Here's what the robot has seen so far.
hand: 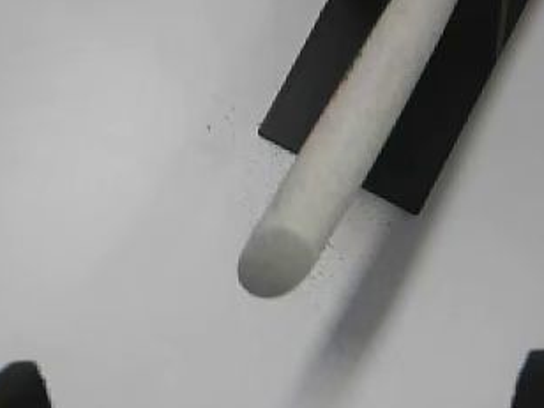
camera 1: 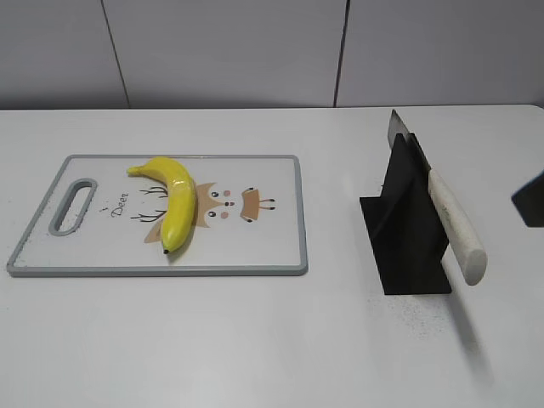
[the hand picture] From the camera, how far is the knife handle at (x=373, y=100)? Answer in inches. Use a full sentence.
The knife handle at (x=373, y=100) sits 9.1 in from the camera.

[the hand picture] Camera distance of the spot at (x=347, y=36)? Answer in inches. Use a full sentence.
The photo places the spot at (x=347, y=36) at a depth of 15.0 in.

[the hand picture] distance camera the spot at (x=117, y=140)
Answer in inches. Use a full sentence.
Relative to the camera, the spot at (x=117, y=140) sits at a depth of 14.9 in.

